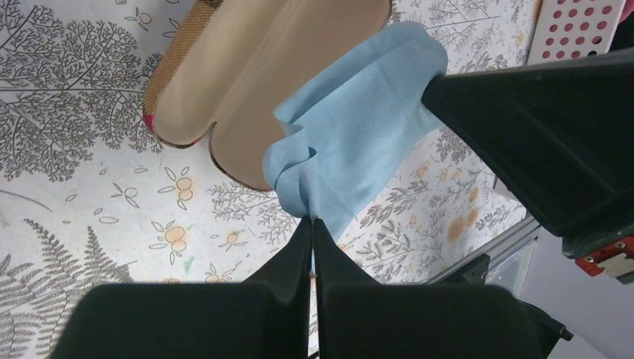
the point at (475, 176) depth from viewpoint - 43.9 cm
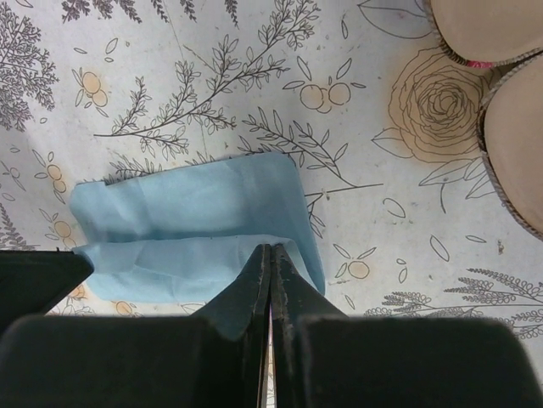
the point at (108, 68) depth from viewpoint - 16.5 cm
